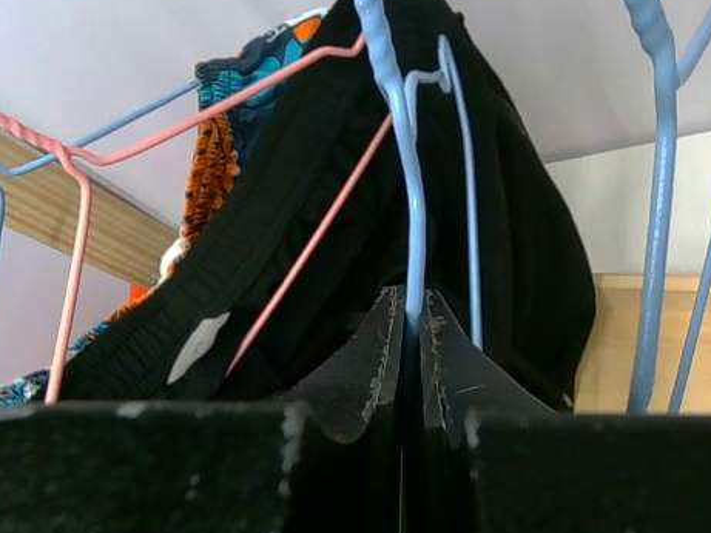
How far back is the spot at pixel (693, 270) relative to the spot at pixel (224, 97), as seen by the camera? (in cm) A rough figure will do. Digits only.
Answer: 21
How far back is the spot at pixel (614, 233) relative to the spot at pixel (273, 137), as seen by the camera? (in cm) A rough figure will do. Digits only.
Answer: 30
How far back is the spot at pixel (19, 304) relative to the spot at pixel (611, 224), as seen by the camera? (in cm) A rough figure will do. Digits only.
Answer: 27
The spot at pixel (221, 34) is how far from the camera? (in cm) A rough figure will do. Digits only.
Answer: 63
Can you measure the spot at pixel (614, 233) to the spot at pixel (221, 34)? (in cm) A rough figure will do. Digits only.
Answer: 47
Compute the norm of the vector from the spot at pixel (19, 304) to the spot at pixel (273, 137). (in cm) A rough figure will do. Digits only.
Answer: 74
